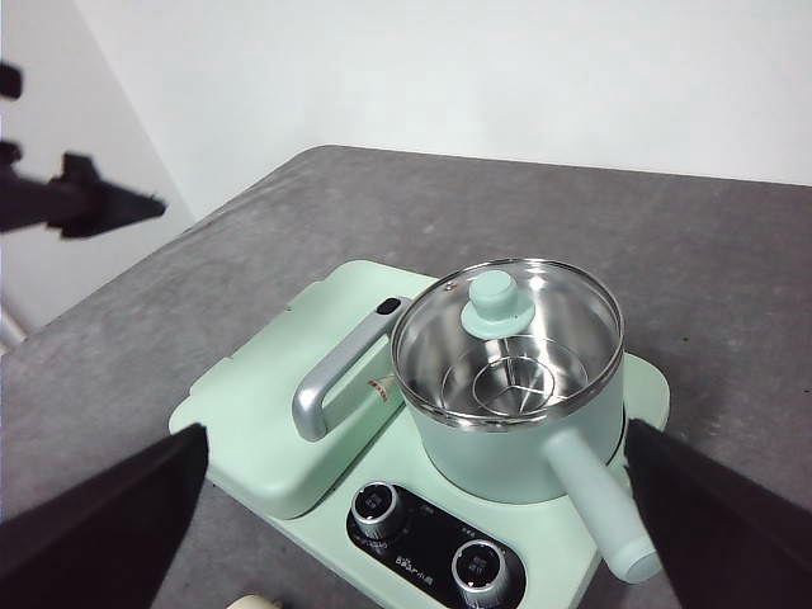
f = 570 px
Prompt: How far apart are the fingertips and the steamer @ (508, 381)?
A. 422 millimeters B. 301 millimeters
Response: B

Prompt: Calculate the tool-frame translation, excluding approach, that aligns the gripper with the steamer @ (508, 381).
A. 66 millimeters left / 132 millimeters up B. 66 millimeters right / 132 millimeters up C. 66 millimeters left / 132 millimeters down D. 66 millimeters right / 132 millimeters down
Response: D

